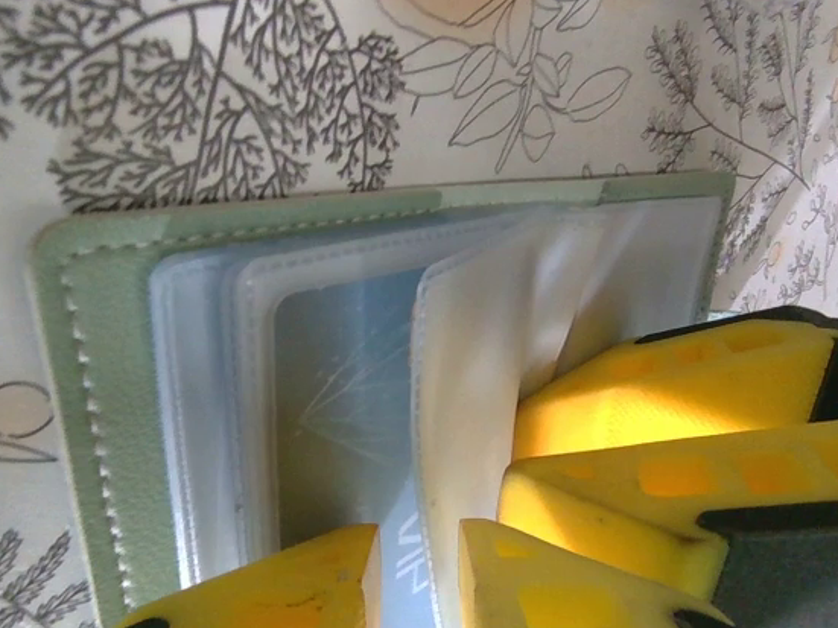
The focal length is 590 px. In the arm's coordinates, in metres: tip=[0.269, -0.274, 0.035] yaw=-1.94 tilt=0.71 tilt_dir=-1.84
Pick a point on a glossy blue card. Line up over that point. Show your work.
Glossy blue card: at (344, 408)
Where the gripper would land: (381, 518)
Gap right in the picture ≈ -0.006 m
Gap up in the picture ≈ 0.023 m
Picture right, in the arm's axes = (cos(yaw), sin(yaw)) = (cos(-1.94), sin(-1.94)) = (-0.361, -0.933)
Picture up, in the arm's axes = (-sin(yaw), cos(yaw)) = (0.933, -0.361)
Move = gap right × picture right + gap up × picture up = -0.006 × (-0.361, -0.933) + 0.023 × (0.933, -0.361) = (0.024, -0.003) m
Goal = tip + move = (0.269, -0.274) + (0.024, -0.003) = (0.293, -0.277) m
Length of the move = √(0.024² + (-0.003)²) = 0.024 m
Lined up to begin with (within 0.02 m)? 0.024 ≥ 0.02, so no
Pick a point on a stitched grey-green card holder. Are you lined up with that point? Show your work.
Stitched grey-green card holder: at (101, 425)
Where the gripper would land: (381, 518)
Gap right in the picture ≈ -0.037 m
Gap up in the picture ≈ 0.029 m
Picture right, in the arm's axes = (cos(yaw), sin(yaw)) = (cos(-1.94), sin(-1.94)) = (-0.361, -0.933)
Picture up, in the arm's axes = (-sin(yaw), cos(yaw)) = (0.933, -0.361)
Move = gap right × picture right + gap up × picture up = -0.037 × (-0.361, -0.933) + 0.029 × (0.933, -0.361) = (0.040, 0.024) m
Goal = tip + move = (0.269, -0.274) + (0.040, 0.024) = (0.309, -0.250) m
Length of the move = √(0.040² + 0.024²) = 0.047 m
Lined up (within 0.02 m)? 0.047 ≥ 0.02, so no
